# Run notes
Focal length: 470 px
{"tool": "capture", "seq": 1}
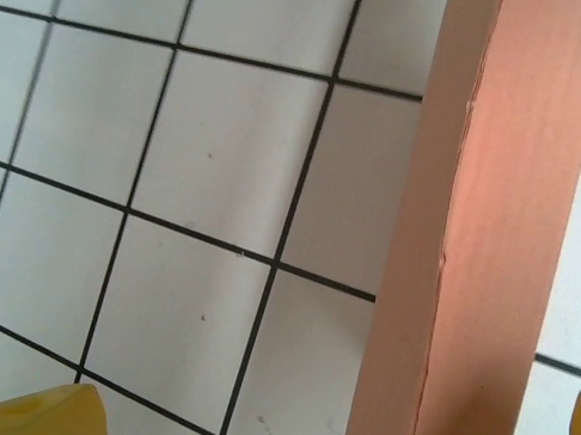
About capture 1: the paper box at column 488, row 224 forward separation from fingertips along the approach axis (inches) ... 1.5
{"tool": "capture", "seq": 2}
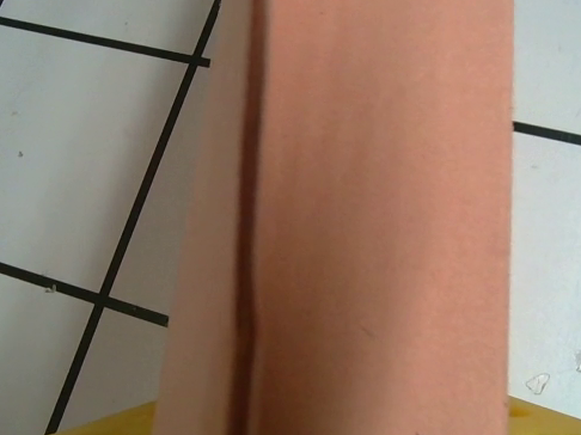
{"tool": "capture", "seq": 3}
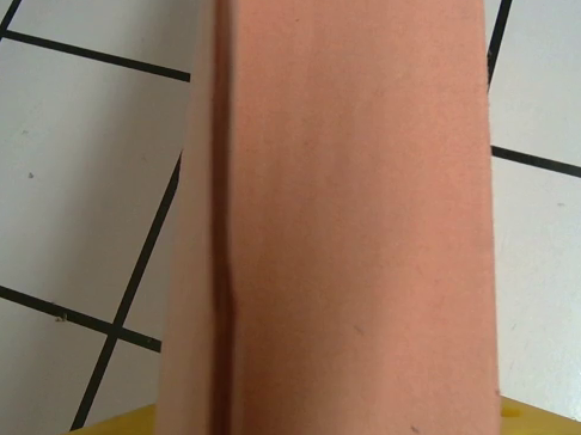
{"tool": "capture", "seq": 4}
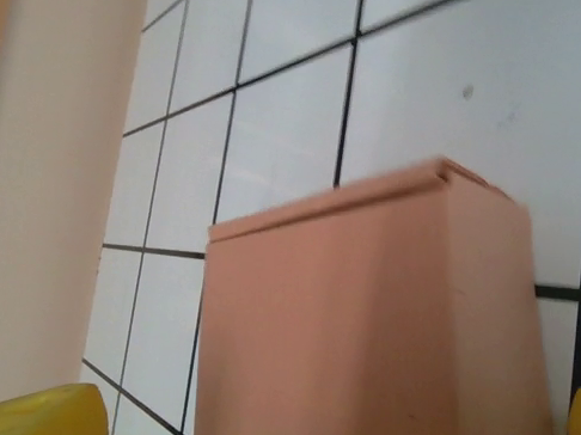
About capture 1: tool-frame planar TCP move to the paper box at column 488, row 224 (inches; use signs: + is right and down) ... +1.5, -0.9
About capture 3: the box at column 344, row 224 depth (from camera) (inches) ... 2.3
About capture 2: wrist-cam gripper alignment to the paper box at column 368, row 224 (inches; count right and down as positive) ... +0.1, -1.9
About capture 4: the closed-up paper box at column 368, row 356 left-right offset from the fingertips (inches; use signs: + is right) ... +0.3
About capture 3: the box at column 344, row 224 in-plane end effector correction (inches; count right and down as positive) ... +0.0, -1.9
